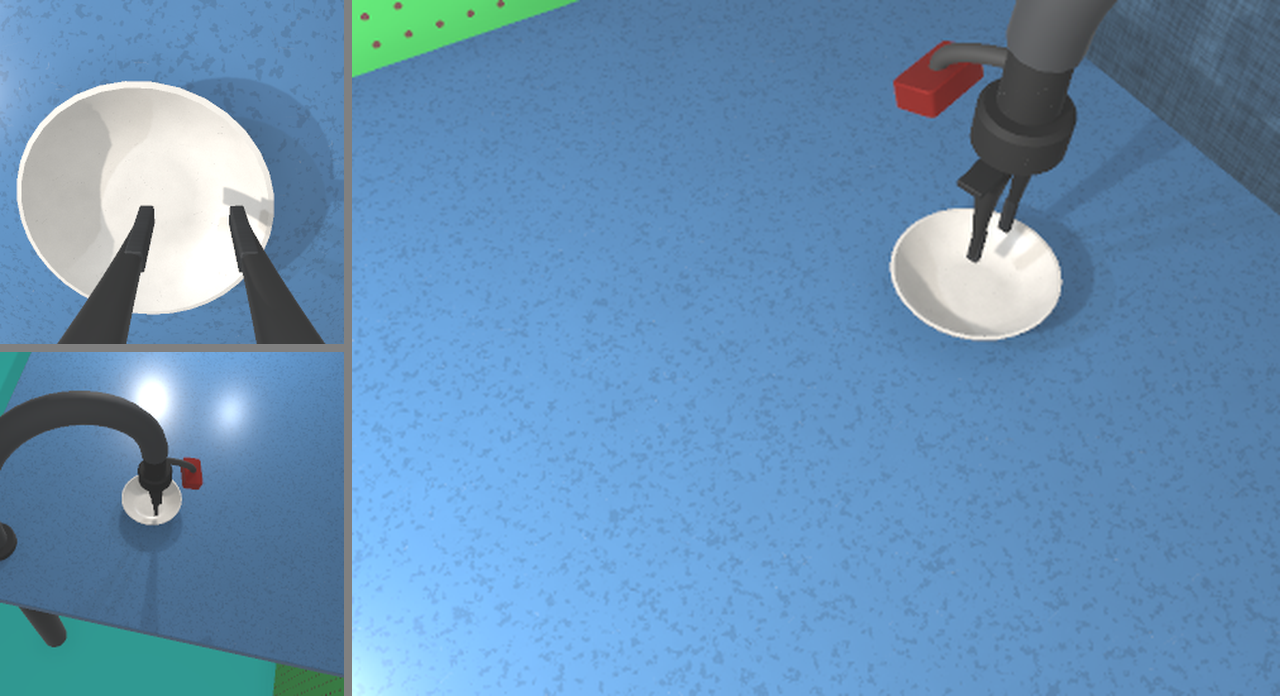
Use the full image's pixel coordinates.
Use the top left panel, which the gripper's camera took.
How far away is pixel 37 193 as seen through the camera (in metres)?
0.153

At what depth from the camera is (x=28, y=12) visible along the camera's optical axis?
5.44 inches

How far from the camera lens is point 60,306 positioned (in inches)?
8.50

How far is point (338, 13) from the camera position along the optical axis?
132 millimetres

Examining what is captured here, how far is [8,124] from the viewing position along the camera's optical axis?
163 millimetres

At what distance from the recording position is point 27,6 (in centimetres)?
13.7

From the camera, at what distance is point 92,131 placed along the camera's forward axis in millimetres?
150

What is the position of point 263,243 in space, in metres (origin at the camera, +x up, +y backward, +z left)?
(-0.040, -0.148, -0.050)

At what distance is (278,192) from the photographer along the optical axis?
17.2 centimetres

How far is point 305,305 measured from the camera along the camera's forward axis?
20.9 centimetres
